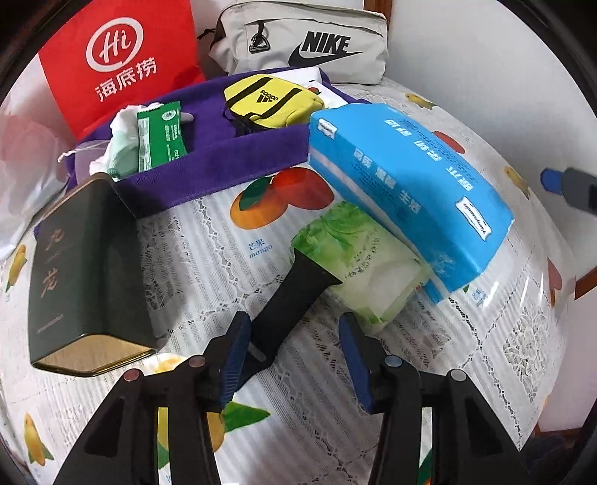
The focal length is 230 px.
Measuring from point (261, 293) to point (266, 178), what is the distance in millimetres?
100

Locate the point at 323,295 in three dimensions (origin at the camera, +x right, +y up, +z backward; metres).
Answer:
(0.018, -0.022, -0.139)

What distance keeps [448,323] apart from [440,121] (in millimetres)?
345

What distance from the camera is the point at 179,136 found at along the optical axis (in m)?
0.19

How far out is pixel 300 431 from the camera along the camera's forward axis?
0.10 m

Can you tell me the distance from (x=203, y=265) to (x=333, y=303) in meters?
0.09

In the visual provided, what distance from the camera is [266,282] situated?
142 millimetres

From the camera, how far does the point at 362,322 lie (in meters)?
0.11

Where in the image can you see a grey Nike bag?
(306, 41)

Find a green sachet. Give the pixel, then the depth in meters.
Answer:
(161, 138), 0.185 meters

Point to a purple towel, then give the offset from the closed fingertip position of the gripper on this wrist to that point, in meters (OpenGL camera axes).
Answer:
(224, 157), offset (-0.054, 0.113, -0.027)

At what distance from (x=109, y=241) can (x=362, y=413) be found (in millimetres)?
176

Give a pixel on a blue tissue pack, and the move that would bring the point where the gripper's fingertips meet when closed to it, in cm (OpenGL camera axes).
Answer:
[410,187], offset (6.4, 7.5, 2.0)

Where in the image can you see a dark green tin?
(86, 269)

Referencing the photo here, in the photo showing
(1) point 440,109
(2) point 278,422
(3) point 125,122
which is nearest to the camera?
(2) point 278,422

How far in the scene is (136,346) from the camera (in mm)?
95

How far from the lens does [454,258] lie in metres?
0.10

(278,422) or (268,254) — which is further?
(268,254)

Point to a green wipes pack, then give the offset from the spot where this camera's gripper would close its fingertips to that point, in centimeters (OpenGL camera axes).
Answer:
(366, 261), offset (4.0, 3.3, 0.6)

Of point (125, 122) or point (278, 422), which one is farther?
point (125, 122)

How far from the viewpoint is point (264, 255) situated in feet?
0.50

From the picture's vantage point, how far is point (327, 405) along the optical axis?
10.6 centimetres

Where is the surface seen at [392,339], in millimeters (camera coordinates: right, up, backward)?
(59, -48, -124)
